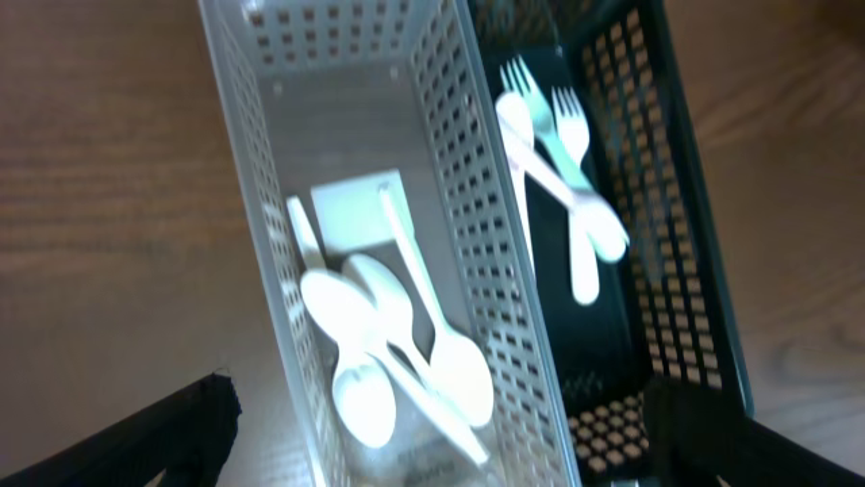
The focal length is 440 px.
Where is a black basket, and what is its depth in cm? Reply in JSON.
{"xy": [656, 330], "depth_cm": 31.0}
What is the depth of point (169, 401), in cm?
7.7
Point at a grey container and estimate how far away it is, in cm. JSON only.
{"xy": [353, 83], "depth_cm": 29.7}
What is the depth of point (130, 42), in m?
0.27
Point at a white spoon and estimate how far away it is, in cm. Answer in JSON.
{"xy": [338, 303], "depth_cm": 26.8}
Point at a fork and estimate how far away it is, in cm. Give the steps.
Location: (518, 80)
Edge pixels: (507, 62), (582, 187)
Size in pixels = sqrt((582 - 507)**2 + (187 - 62)**2) = 146 px
Actual size ~ 10.3 cm
Distance from the camera = focal length * actual size / size in pixels = 440 * 10.3 / 146 = 31.0 cm
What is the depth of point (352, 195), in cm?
29.3
